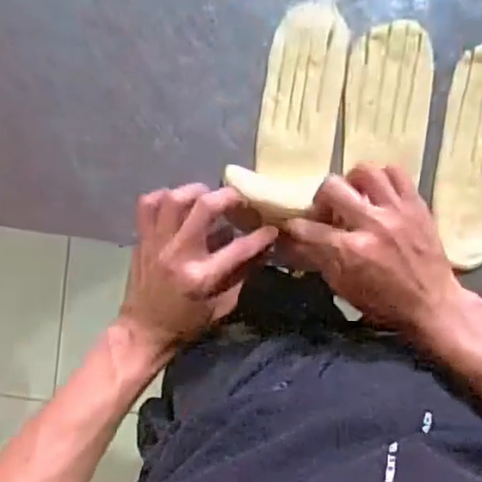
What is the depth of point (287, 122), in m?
0.49
